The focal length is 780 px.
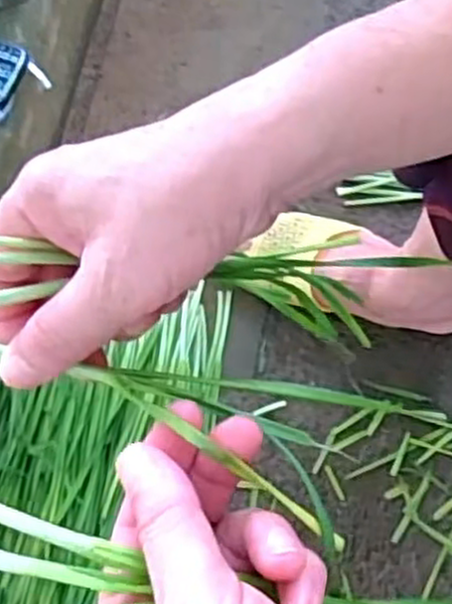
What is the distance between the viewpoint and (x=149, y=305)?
0.887 ft

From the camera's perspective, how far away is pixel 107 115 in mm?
869

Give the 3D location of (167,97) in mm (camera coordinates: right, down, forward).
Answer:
(-64, -227, 882)

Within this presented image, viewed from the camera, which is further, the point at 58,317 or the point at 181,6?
the point at 181,6

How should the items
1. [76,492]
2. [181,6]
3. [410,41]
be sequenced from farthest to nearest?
[181,6] > [76,492] > [410,41]

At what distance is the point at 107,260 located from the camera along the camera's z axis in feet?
0.865

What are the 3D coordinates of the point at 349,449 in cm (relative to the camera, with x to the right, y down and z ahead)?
(11.8, 14.1, 73.7)

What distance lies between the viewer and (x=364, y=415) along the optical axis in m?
0.741

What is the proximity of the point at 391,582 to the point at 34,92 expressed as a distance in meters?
0.575

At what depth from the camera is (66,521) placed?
705mm

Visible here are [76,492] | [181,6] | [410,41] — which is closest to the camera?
[410,41]

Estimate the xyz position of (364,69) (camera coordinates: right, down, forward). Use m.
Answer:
(0.046, -0.076, 0.255)

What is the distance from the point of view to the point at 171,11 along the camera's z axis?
2.933 ft

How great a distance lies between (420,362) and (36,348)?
0.538 m

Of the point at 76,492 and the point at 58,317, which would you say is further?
the point at 76,492

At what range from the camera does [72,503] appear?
0.713m

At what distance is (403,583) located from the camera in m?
0.704

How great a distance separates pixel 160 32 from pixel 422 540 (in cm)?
61.1

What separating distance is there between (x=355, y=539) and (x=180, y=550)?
1.699ft

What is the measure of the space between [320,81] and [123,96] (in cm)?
65.8

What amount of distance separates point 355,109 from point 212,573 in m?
0.154

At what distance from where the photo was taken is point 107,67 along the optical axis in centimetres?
89.3
